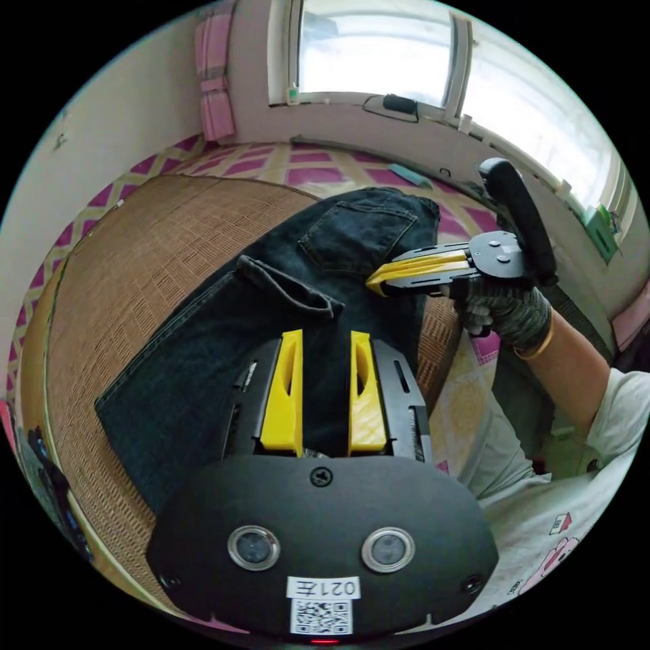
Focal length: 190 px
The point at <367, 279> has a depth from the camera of 236 millimetres.
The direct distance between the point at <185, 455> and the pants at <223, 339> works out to 135 millimetres.
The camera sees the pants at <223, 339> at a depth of 197 millimetres.
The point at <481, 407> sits 183 millimetres from the camera.
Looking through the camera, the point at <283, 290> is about 217 millimetres away.
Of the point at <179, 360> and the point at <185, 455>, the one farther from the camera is the point at <179, 360>.
